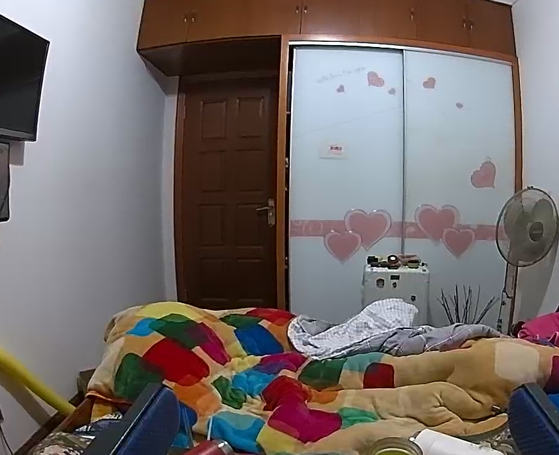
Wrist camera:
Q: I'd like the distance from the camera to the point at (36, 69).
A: About 1.32 metres
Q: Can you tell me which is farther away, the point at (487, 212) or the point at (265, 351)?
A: The point at (487, 212)
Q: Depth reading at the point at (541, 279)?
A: About 1.92 metres
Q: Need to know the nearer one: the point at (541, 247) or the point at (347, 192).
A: The point at (541, 247)
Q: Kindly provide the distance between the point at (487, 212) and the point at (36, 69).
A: About 2.55 metres
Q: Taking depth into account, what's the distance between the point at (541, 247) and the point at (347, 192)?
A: About 1.17 metres
